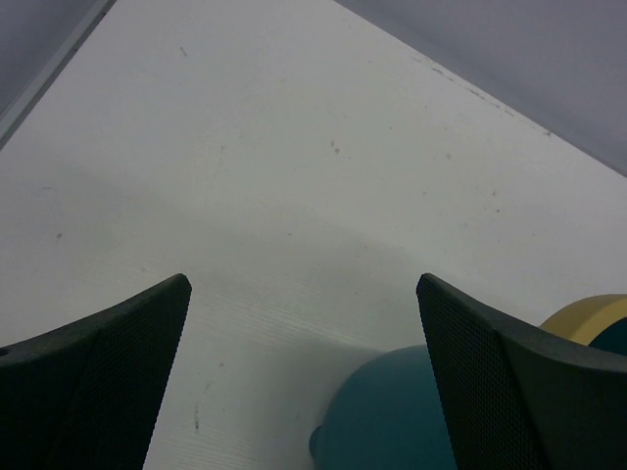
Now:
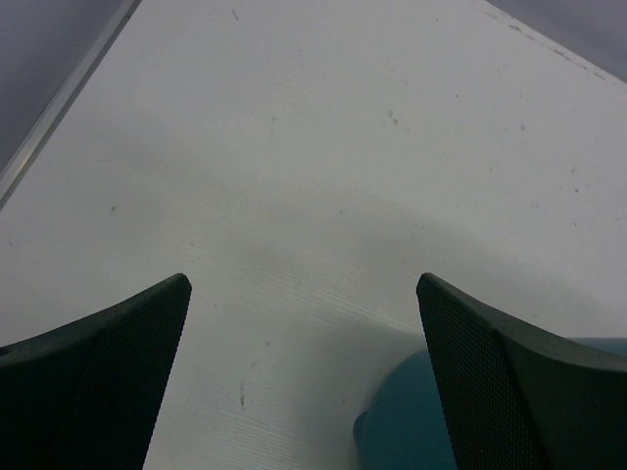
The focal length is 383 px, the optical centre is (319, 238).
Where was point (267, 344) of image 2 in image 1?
[221, 365]
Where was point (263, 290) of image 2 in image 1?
[215, 312]
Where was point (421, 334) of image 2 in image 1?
[369, 347]
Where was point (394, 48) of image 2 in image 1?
[333, 85]
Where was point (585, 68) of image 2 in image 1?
[497, 106]
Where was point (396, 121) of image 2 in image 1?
[337, 151]
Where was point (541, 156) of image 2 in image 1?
[466, 181]
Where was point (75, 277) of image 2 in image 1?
[16, 307]
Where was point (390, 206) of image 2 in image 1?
[335, 228]
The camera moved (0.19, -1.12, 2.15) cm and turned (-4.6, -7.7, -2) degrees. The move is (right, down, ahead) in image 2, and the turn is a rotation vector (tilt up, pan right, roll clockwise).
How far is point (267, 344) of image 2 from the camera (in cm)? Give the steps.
Match in image 1: (221, 365)
Lens distortion: small
With the camera's turn undone = (221, 365) rotated by (4.6, 7.7, 2) degrees = (272, 327)
Disparity in y = 327 - 344 = -17 px
Pixels from centre = 327 - 238 = 89 px
Depth = (focal length * move down - pixels from centre * move ahead) / disparity = (383 * (-1.12) - 89 * 2.15) / (-17) = (-428.96 - 191.35) / (-17) = -620.31 / (-17) = 36.5 cm
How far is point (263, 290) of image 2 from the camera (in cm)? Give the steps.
Match in image 1: (215, 312)
Lens distortion: small
With the camera's turn undone = (215, 312) rotated by (4.6, 7.7, 2) degrees = (268, 276)
Disparity in y = 276 - 290 = -14 px
Pixels from centre = 276 - 238 = 38 px
Depth = (focal length * move down - pixels from centre * move ahead) / disparity = (383 * (-1.12) - 38 * 2.15) / (-14) = (-428.96 - 81.7) / (-14) = -510.66 / (-14) = 36.5 cm
